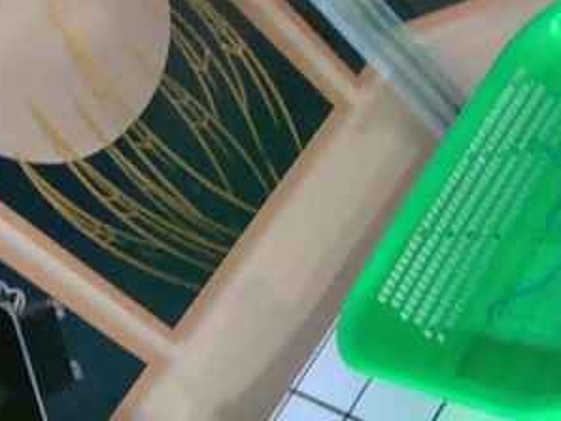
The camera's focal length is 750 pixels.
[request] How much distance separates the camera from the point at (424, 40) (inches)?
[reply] 33.4
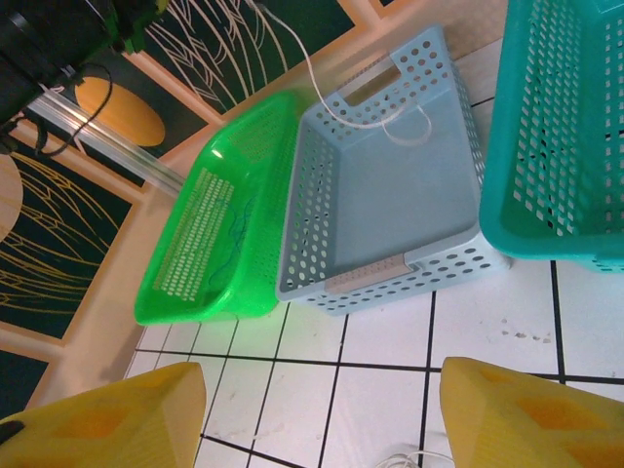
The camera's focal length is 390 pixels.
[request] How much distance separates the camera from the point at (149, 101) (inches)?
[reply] 28.1
